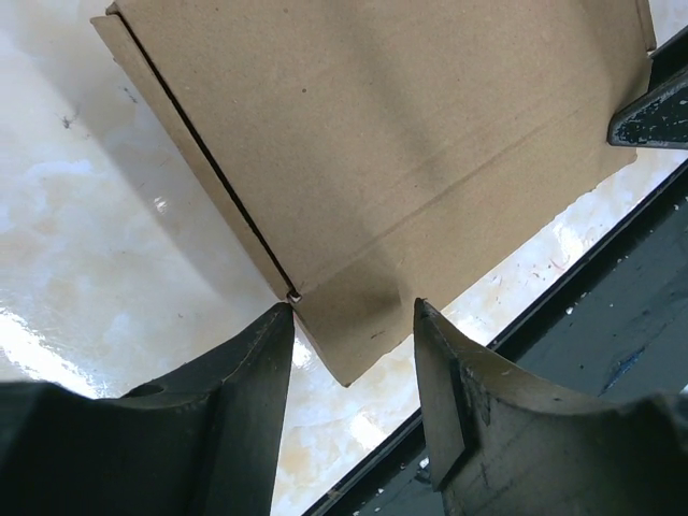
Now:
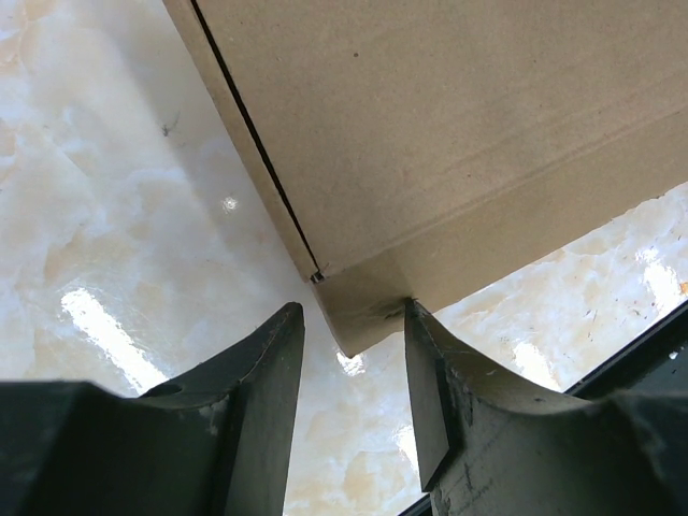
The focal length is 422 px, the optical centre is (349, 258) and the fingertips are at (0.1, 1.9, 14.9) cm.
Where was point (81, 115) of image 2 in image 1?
out of view
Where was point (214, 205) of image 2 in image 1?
[126, 196]
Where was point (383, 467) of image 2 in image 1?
[317, 439]
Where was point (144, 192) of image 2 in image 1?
[48, 187]
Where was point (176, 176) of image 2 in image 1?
[82, 169]
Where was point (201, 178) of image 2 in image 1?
[110, 170]
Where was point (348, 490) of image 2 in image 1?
[286, 466]
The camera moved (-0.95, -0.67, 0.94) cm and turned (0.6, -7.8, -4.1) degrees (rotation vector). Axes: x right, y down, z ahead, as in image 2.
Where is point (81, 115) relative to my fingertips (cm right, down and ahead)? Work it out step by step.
Match in image 1: out of view, so can't triangulate
Estimated depth ≈ 14.5 cm
Right of the camera ≈ -9.4 cm
Down from the camera ≈ -5.0 cm
Offset = (right, down, depth) − fingertips = (-9.4, -5.0, 14.5) − (0.1, 1.9, 14.9) = (-9.5, -6.9, -0.4) cm
If I closed now, would that point be between the fingertips? no
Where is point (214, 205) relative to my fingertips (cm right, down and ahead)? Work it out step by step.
Match in image 1: (126, 196)
Lens distortion: small, but the parallax is too slight for a reliable depth
Estimated depth ≈ 15.9 cm
Right of the camera = (x − centre x) × depth ÷ focal length = (214 − 349) × 15.9 ÷ 422 = -5.1 cm
Down from the camera = (y − centre y) × depth ÷ focal length = (205 − 258) × 15.9 ÷ 422 = -2.0 cm
Offset = (right, down, depth) − fingertips = (-5.1, -2.0, 15.9) − (0.1, 1.9, 14.9) = (-5.2, -3.9, 1.0) cm
If I closed now, would that point be between the fingertips? no
